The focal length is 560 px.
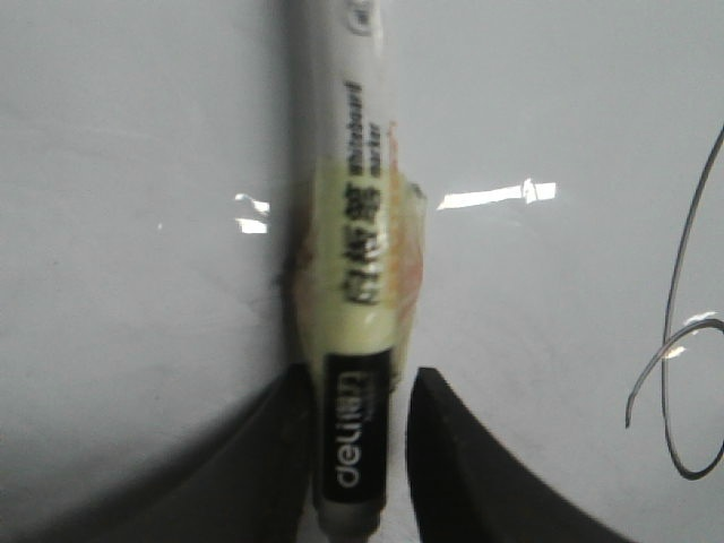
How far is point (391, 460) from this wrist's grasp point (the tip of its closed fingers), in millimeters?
33

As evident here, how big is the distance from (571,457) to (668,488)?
0.05 metres

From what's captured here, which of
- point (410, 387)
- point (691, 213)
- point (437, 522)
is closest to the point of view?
point (437, 522)

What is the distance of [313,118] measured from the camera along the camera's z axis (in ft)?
0.40

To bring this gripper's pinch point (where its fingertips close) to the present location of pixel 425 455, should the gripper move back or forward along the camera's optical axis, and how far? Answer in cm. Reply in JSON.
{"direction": "back", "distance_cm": 1.8}

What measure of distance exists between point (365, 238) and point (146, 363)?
54 mm

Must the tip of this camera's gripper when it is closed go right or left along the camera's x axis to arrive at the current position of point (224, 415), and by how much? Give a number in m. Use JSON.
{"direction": "left", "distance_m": 0.030}

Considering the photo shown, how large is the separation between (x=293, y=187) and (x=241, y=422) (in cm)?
5.3

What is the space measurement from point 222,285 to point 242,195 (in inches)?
0.77

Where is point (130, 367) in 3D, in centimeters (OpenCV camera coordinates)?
(-4.7, 2.4, 11.3)

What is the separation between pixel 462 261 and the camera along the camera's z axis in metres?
0.14

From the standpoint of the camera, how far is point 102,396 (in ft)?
0.37

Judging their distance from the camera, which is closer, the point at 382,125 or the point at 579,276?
the point at 382,125

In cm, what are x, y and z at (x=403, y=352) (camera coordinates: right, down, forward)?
(0.9, 2.2, 12.1)

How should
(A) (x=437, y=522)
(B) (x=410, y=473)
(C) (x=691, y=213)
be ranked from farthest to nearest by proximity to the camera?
1. (C) (x=691, y=213)
2. (B) (x=410, y=473)
3. (A) (x=437, y=522)

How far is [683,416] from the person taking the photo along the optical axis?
0.19 meters

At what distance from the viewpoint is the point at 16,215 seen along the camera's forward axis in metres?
0.10

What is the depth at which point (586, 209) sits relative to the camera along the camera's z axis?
0.16 metres

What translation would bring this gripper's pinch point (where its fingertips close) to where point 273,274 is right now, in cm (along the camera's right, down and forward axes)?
(-1.9, -2.7, 0.6)

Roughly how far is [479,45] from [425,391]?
0.276 ft

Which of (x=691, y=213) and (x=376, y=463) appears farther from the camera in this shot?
(x=691, y=213)

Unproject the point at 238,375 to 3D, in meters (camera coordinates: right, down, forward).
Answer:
(-0.027, 0.028, 0.122)

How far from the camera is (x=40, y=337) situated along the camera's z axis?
10.6cm

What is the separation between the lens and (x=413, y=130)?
0.13 meters

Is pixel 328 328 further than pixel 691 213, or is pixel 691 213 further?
pixel 691 213

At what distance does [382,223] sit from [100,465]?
0.08 m

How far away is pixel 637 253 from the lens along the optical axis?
0.17 m
